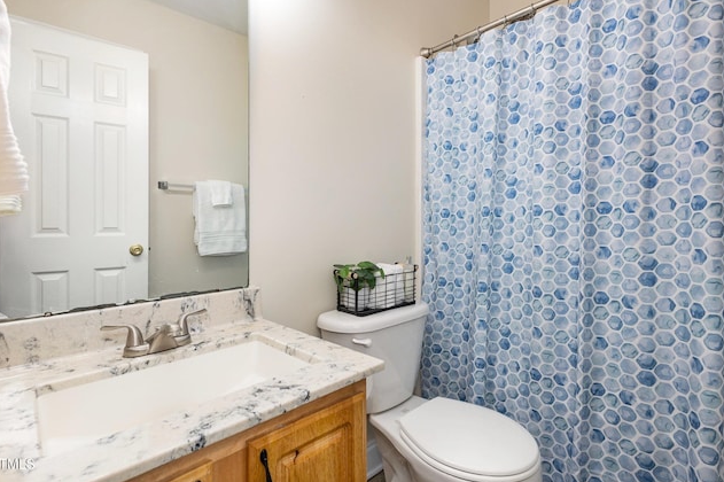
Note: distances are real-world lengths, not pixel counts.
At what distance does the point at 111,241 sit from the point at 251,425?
66cm

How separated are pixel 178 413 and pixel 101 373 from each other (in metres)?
0.30

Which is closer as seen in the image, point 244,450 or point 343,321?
point 244,450

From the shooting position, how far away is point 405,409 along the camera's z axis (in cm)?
155

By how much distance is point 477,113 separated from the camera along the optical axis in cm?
164

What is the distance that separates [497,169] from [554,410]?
0.97m

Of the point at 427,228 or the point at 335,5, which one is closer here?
the point at 335,5

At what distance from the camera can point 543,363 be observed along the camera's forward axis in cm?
146

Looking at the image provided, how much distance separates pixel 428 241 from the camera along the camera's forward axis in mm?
1855

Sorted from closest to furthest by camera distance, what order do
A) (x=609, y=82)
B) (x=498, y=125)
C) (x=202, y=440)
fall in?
1. (x=202, y=440)
2. (x=609, y=82)
3. (x=498, y=125)

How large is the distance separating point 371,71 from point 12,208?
1.36m

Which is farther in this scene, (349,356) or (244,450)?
(349,356)

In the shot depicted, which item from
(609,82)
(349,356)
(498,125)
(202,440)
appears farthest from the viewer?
(498,125)

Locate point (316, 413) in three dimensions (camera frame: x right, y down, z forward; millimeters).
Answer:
(-97, 364, 801)

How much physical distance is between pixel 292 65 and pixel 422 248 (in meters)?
1.01

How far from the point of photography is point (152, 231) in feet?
3.58

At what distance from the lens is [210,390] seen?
99 cm

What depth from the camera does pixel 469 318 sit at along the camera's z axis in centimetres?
170

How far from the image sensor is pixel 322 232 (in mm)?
1491

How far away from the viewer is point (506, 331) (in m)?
1.57

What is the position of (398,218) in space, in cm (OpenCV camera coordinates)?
(17, -11, 180)

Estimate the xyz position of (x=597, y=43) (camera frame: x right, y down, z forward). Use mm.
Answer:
(826, -695, 1330)

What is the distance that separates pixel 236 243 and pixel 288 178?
30cm
